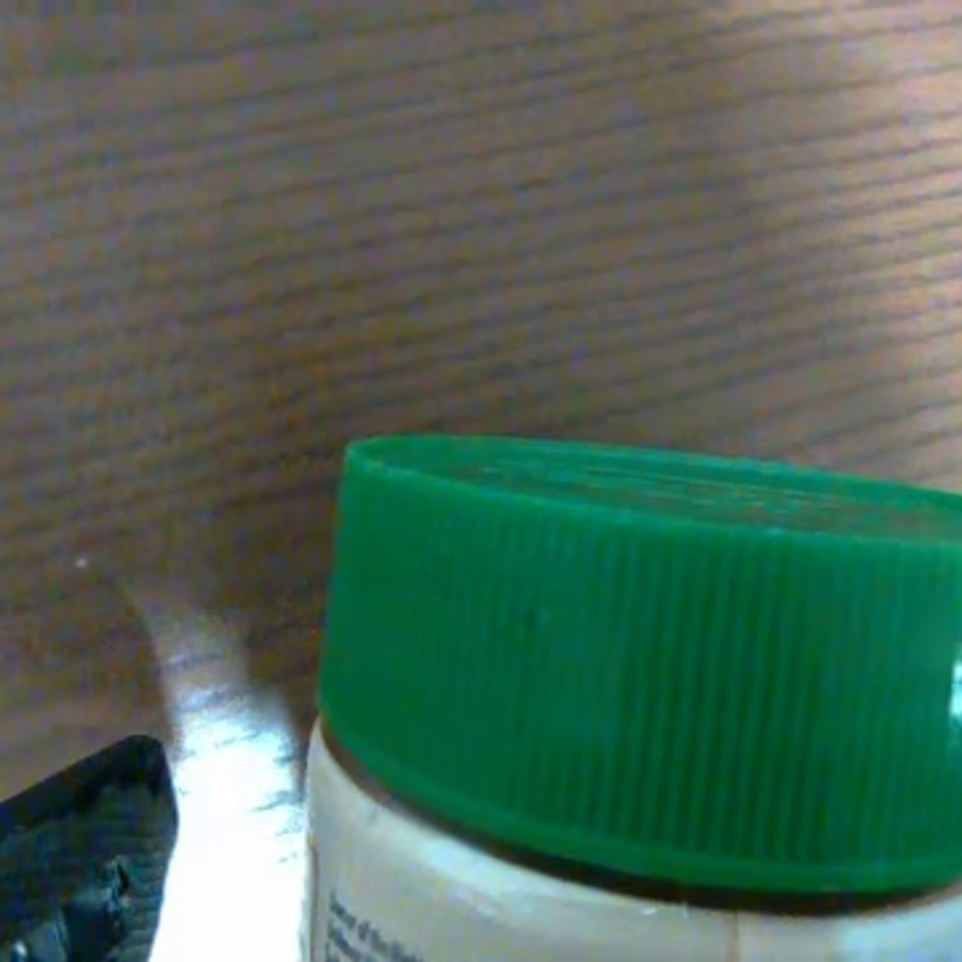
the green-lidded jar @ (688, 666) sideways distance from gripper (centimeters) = 0.9 to the right
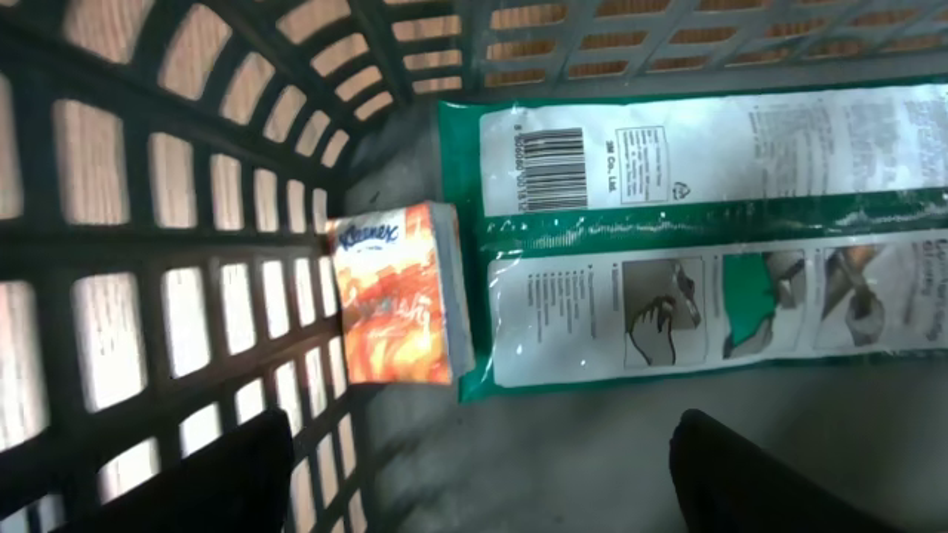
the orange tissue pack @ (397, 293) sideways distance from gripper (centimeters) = 3.2 to the left
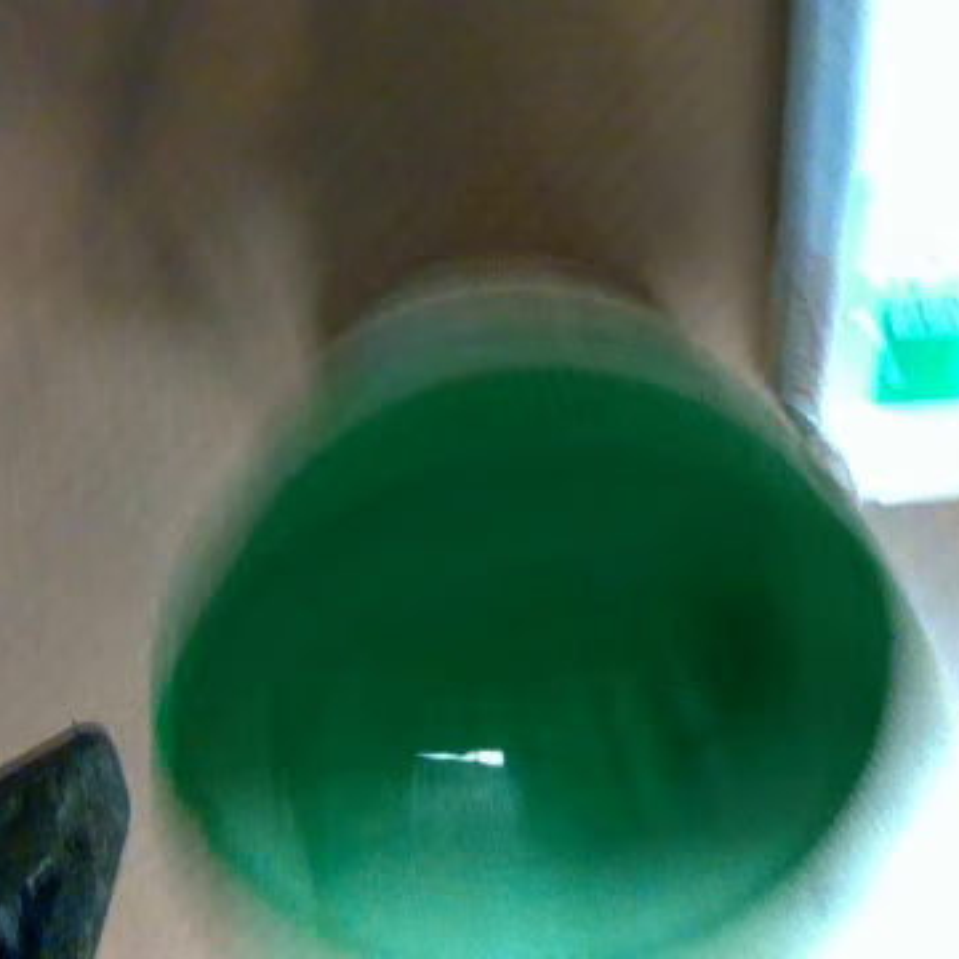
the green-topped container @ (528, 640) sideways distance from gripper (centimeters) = 0.1 to the left
